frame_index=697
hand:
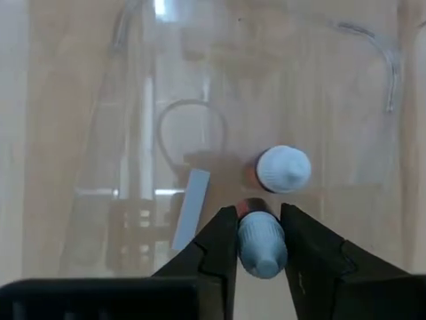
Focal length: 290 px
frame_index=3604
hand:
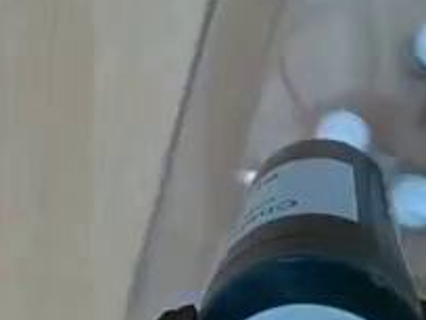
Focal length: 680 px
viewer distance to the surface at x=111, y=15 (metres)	0.278
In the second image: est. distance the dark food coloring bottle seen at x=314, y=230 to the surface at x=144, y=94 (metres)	0.190
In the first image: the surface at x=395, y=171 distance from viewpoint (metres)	0.145
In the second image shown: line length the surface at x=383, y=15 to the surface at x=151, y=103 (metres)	0.097
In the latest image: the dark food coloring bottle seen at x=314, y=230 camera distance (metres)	0.095
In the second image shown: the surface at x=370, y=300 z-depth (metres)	0.085
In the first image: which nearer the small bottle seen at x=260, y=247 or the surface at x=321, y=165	small bottle seen at x=260, y=247
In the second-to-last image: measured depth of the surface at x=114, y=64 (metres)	0.142
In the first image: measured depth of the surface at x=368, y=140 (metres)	0.144
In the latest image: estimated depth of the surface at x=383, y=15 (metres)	0.259
